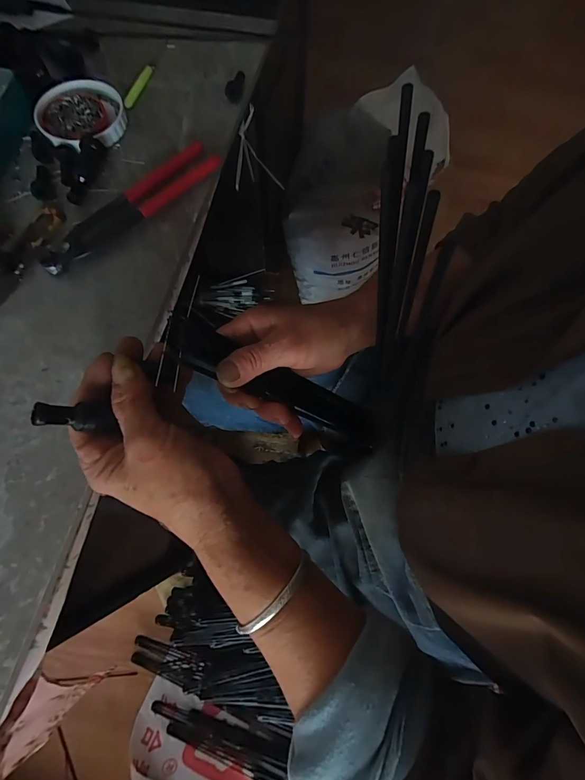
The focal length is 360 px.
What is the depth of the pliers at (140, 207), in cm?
35.0
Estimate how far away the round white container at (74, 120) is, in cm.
39.6
